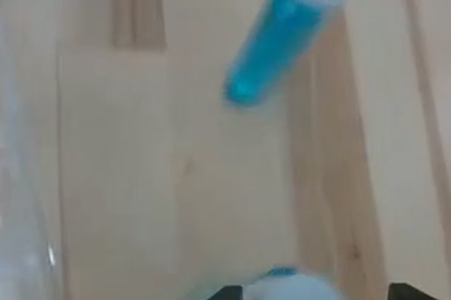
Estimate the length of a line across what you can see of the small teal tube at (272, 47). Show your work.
Real size ≈ 1.8 cm
Edges: (251, 34), (294, 62)
Size in the image = √((294 − 251)² + (62 − 34)²) = 51 px
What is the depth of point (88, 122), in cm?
18.8
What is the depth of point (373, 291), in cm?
21.4
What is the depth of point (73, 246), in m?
0.177
